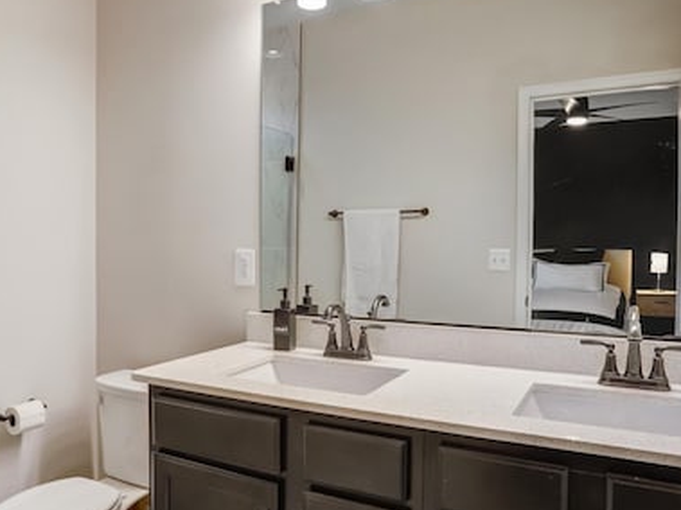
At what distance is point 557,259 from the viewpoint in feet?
5.33

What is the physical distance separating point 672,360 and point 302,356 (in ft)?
3.18

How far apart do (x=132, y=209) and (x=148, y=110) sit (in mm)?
395

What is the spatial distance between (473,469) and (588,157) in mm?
915

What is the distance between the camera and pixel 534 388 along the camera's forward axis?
1.42m

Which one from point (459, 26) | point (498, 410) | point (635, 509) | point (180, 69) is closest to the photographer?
point (635, 509)

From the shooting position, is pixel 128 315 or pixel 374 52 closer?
pixel 374 52

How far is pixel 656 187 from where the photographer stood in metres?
1.51

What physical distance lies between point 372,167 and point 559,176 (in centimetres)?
55

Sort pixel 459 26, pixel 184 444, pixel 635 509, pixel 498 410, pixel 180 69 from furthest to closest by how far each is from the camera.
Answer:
pixel 180 69 → pixel 459 26 → pixel 184 444 → pixel 498 410 → pixel 635 509

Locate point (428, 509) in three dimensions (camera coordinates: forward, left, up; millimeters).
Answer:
(1158, -171, -505)

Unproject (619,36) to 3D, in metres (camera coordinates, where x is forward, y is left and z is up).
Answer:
(1.54, -0.72, 0.57)

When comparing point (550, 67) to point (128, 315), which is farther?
point (128, 315)

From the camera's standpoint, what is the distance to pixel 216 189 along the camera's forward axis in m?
2.04

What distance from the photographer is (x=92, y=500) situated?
1672mm

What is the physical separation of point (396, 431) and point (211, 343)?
1.07 meters

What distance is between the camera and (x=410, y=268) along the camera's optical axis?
179 centimetres

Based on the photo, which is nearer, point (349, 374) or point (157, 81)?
point (349, 374)

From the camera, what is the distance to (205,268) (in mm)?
2076

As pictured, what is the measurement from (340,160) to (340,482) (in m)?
1.03

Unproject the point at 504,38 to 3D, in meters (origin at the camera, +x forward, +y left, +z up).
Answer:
(1.66, -0.46, 0.62)

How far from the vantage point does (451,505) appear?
1.14 m

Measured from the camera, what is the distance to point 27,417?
193 centimetres
